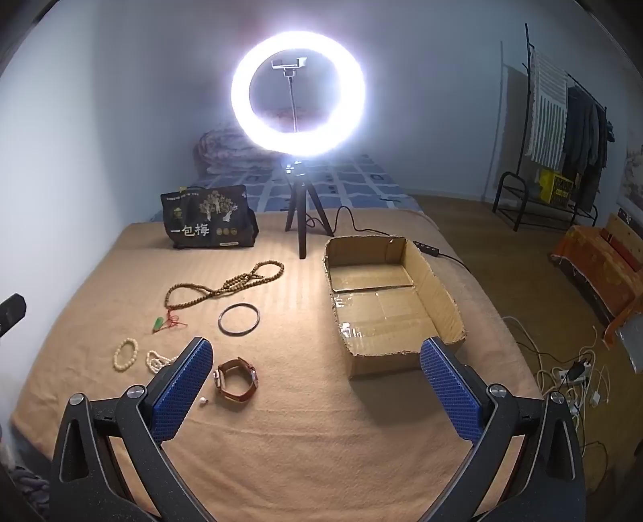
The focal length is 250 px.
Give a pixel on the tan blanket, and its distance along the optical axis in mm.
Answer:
(281, 441), 231 mm

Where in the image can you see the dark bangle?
(238, 318)

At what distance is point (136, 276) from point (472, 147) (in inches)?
87.16

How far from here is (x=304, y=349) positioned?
0.342m

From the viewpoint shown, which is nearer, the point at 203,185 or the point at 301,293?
the point at 301,293

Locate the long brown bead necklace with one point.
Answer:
(225, 285)

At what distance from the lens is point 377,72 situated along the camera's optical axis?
126.0 centimetres

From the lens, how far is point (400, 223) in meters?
0.663

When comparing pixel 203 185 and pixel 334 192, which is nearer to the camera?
pixel 334 192

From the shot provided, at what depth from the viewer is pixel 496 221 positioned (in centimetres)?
145.0

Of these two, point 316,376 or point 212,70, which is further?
point 212,70

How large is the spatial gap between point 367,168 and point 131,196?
113.0 centimetres

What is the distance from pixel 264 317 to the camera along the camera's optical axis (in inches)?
15.41

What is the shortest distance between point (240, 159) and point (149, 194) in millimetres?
532

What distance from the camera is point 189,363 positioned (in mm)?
83

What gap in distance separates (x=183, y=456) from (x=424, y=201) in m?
1.924

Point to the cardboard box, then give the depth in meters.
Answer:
[437,289], 0.361 meters

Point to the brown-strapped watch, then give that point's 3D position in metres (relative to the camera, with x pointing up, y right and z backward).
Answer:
(236, 380), at (-0.153, -0.108, -0.298)

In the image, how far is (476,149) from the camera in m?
1.533

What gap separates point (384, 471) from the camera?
0.647ft

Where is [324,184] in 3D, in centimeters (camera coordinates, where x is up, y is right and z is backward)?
(34.1, 3.1, -97.7)

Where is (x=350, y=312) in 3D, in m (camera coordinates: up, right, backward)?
(-0.073, 0.055, -0.391)
